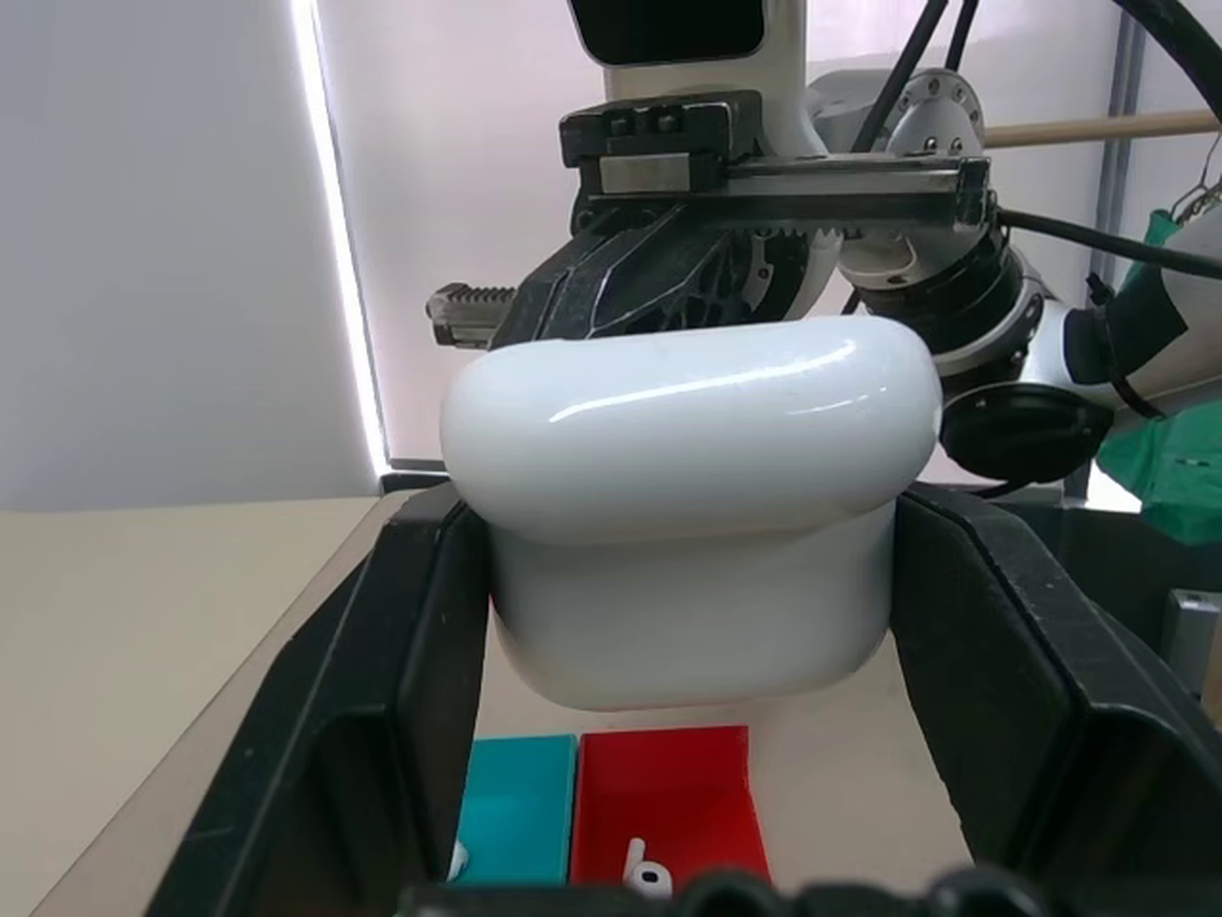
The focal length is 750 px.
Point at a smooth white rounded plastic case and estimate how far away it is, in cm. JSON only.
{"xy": [684, 491], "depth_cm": 7.6}
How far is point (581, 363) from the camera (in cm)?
7.7
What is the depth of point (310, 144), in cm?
88.4
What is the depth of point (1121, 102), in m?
0.834
